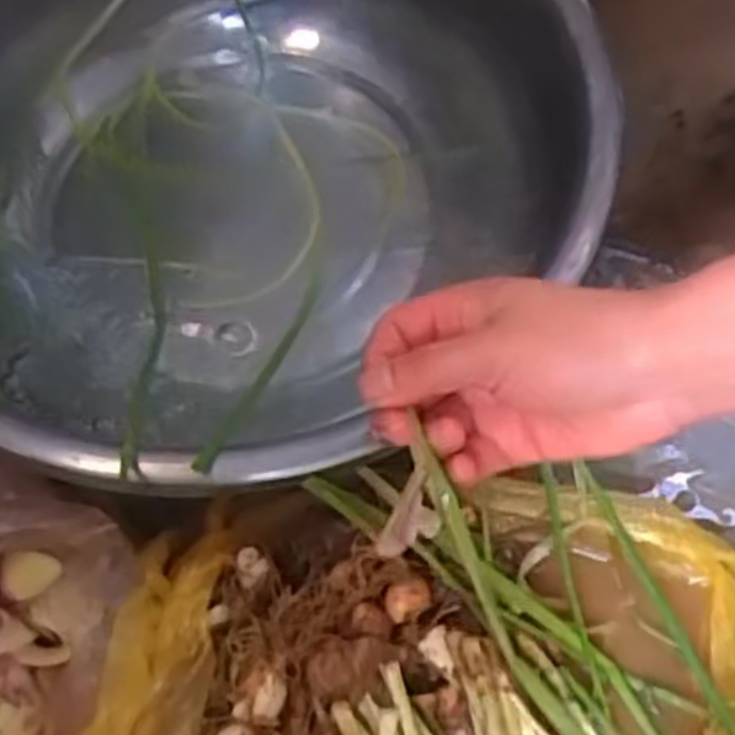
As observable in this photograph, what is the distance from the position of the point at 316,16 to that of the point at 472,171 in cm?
14.2

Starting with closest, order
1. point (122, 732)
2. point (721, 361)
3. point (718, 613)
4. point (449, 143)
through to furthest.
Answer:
point (721, 361) < point (122, 732) < point (718, 613) < point (449, 143)

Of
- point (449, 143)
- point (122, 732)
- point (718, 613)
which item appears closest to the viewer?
point (122, 732)

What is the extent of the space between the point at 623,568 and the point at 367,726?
15.7 cm

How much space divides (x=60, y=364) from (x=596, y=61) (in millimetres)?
301

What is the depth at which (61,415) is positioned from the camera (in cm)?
49.9

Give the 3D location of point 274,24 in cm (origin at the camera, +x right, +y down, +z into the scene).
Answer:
(-5.6, -20.6, 62.5)

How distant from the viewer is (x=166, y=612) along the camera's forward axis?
1.512 ft

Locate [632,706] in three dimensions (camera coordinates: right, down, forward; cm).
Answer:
(12.5, 16.0, 48.2)

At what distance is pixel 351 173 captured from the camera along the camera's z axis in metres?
0.574

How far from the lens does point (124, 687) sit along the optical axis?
429mm

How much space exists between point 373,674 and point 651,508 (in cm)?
16.7

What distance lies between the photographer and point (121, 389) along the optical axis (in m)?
0.506

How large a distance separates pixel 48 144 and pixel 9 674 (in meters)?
0.281

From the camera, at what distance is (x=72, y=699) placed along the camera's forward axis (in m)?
0.454

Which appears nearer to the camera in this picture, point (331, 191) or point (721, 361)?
point (721, 361)

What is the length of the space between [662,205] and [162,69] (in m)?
0.312

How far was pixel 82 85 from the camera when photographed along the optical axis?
22.91 inches

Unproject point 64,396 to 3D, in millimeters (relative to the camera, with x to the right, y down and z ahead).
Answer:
(-146, 14, 504)

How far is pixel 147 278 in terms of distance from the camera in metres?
0.526

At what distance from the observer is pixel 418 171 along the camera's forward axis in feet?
1.879

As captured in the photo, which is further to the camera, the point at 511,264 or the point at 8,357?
the point at 511,264

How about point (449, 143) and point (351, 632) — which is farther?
point (449, 143)
